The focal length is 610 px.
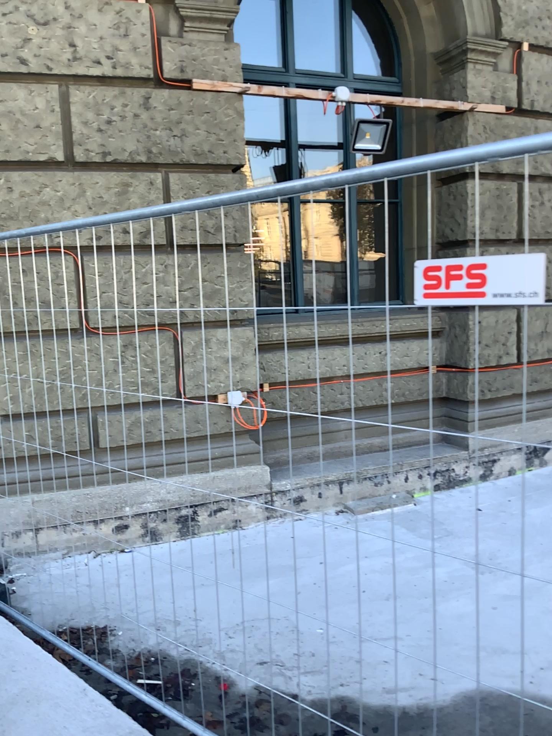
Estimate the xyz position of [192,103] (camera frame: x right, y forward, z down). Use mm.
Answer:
(-522, 3863, -1630)

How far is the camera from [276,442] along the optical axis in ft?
15.1

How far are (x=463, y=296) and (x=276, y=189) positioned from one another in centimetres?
58

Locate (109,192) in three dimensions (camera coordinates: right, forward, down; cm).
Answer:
(-104, 380, -105)

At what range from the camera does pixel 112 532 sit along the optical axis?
3926mm

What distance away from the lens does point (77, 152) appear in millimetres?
3736

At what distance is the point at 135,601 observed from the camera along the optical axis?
3295 millimetres

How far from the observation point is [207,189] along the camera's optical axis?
3.96m

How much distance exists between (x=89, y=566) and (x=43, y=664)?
1112mm

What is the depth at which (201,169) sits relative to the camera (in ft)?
12.9

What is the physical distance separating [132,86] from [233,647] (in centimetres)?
327

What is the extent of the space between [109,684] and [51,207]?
2.66 meters

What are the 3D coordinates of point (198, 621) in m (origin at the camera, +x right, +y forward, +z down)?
(-0.39, 3.12, 1.34)

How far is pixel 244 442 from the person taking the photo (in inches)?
168

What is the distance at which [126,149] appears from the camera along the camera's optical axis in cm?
381

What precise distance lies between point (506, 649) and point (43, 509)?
2.74 meters

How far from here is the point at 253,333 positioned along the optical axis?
101 inches
